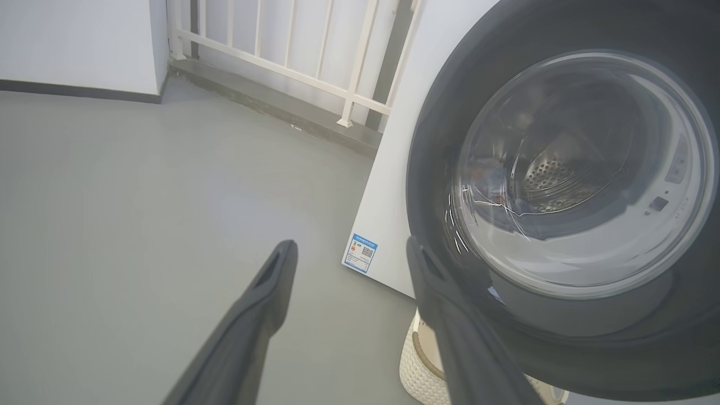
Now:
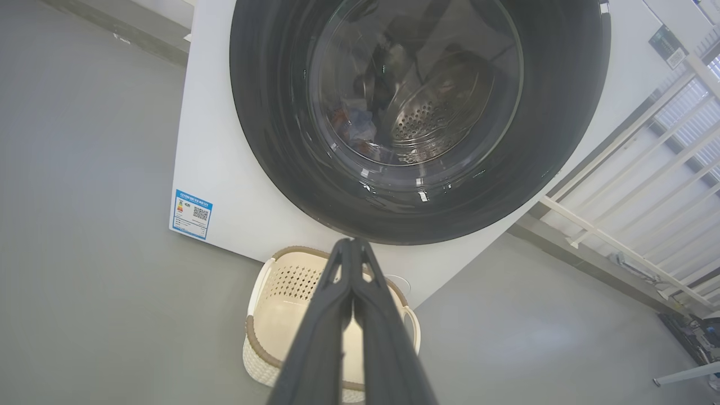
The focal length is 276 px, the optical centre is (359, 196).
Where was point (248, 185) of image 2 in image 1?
[406, 232]
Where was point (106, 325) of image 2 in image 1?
[313, 328]
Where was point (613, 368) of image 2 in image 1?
out of view
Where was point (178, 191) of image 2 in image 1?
[354, 234]
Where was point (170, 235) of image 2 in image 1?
[341, 269]
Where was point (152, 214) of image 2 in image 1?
[330, 252]
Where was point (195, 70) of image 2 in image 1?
[381, 153]
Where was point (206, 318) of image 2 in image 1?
[375, 336]
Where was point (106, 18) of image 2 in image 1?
[286, 114]
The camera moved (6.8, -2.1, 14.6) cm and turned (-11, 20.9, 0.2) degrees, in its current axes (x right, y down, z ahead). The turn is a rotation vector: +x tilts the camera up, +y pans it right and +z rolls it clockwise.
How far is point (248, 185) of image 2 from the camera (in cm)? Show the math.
In image 1: (406, 232)
Lens distortion: small
Corrected for the turn = (406, 232) rotated by (11, -20.9, -0.2) degrees = (304, 178)
Shift in x = 304 − 248 = 56 px
Pixels from centre = 304 − 359 = -55 px
Depth = (focal length × move right − pixels from centre × move ahead) ÷ shift = (276 × 6.8 − (-55) × 14.6) ÷ 56 = (1876.8 − (-803)) ÷ 56 = 2679.8 ÷ 56 = 47.9 cm
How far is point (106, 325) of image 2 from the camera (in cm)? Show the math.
In image 1: (313, 328)
Lens distortion: too large to triangulate
Depth by eye ≈ 37.0 cm
